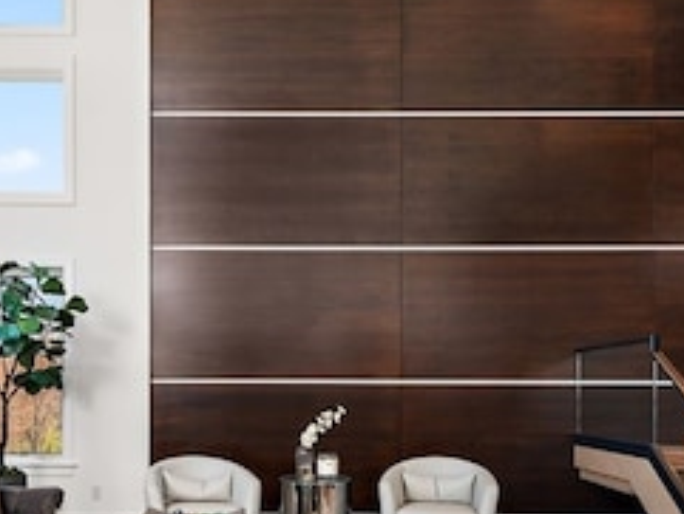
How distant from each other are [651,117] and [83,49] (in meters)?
4.91

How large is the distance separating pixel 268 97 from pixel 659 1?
3.43 metres

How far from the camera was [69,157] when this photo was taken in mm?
7396

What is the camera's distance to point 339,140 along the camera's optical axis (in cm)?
741

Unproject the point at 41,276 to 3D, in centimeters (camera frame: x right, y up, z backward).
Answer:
(-245, -18, -675)

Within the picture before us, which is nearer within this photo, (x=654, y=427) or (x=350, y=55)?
(x=654, y=427)

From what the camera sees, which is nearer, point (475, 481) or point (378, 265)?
point (475, 481)

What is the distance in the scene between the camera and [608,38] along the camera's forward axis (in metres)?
7.61

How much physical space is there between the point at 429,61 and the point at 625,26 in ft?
5.55

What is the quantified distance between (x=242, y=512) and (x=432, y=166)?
336 cm

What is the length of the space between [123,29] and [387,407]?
397cm

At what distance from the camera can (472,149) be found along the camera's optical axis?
24.4ft

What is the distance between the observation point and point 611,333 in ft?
23.8

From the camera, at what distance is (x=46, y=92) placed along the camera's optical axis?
25.2ft

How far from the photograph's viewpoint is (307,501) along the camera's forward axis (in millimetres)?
5910

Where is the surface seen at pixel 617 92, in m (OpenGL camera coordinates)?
(2.34, 1.35, -7.55)

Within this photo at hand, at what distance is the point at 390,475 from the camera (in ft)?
19.5

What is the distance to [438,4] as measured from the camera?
7583 millimetres

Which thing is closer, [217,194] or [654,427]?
[654,427]

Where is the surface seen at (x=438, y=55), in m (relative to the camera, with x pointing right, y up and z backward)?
(0.81, 1.66, -7.53)

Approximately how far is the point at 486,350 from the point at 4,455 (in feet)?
13.7
